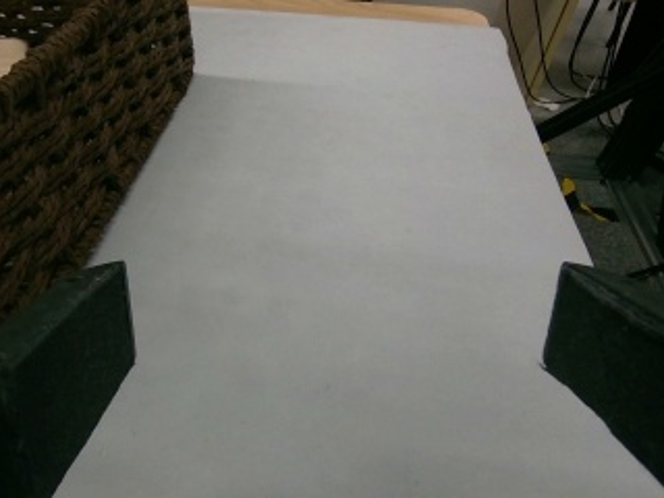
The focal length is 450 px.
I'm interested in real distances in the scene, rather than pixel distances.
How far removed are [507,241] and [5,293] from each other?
21.2 centimetres

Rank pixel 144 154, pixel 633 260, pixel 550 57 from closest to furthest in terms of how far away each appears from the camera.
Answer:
pixel 144 154
pixel 633 260
pixel 550 57

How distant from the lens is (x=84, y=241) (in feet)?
0.625

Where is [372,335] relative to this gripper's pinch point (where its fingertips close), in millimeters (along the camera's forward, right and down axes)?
(69, 16, 26)

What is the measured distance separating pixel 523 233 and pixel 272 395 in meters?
0.147

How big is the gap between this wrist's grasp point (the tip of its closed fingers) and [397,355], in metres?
0.076

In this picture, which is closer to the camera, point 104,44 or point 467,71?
point 104,44

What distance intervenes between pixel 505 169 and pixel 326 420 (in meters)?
0.181

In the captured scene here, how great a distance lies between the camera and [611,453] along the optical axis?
15.8cm

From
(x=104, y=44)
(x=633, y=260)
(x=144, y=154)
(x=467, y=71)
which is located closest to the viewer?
(x=104, y=44)

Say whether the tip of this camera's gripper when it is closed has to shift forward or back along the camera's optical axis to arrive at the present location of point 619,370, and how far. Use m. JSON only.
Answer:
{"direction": "back", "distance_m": 0.037}

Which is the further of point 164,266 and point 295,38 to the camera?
point 295,38

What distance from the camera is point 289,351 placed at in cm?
17.3

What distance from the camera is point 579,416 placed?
0.166 metres

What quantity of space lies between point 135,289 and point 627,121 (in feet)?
4.362

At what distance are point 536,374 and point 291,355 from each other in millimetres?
93

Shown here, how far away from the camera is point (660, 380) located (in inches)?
2.72

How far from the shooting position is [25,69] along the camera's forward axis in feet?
0.482

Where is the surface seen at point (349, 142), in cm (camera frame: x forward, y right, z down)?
(27.4, 1.0, -6.4)

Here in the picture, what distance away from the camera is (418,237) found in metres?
0.222

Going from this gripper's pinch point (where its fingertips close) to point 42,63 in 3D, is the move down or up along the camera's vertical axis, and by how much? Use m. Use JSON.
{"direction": "up", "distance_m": 0.075}

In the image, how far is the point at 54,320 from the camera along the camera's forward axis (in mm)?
64

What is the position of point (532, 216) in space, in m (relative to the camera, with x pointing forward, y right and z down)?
(0.238, 0.101, -0.016)

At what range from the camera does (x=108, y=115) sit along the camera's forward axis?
203mm

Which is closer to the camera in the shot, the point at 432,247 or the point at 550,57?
the point at 432,247

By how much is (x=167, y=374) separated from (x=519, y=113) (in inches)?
10.73

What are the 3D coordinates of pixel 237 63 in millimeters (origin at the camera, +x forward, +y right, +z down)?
(335, -72, -140)
